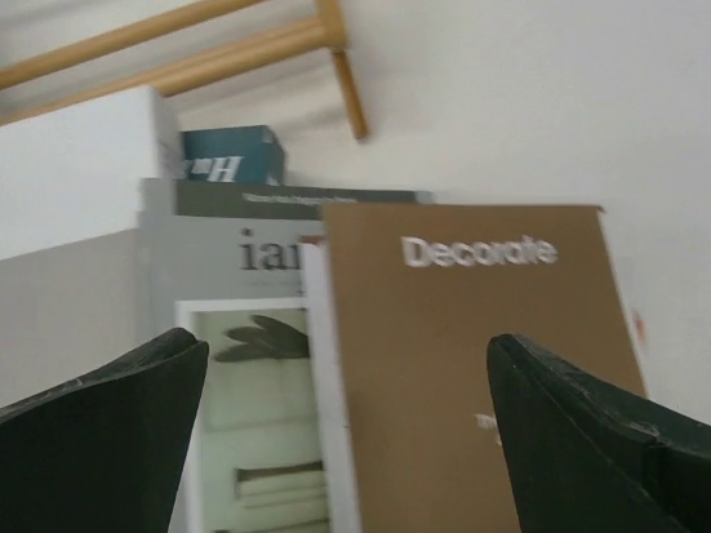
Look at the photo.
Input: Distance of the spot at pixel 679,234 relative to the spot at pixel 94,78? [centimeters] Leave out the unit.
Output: 46
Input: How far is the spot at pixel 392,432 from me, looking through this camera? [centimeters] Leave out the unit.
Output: 22
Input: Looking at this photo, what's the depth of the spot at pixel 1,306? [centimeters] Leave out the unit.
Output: 29
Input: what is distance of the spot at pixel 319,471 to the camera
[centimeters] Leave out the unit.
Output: 25
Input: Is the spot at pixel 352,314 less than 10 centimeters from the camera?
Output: no
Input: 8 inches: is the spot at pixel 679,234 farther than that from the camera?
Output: yes
